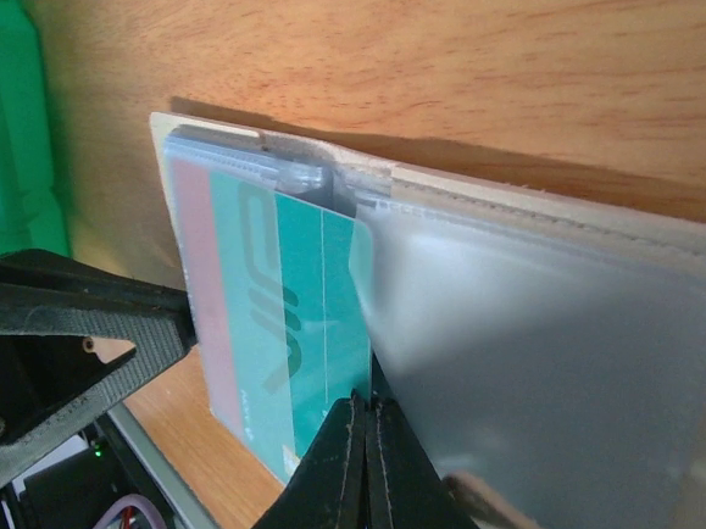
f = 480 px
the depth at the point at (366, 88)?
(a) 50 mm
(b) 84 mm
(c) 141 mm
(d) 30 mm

b

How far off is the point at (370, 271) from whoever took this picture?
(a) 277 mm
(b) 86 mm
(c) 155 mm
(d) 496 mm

b

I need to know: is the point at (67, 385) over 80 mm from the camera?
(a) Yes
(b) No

a

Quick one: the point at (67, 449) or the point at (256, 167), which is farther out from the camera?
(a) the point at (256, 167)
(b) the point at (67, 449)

b

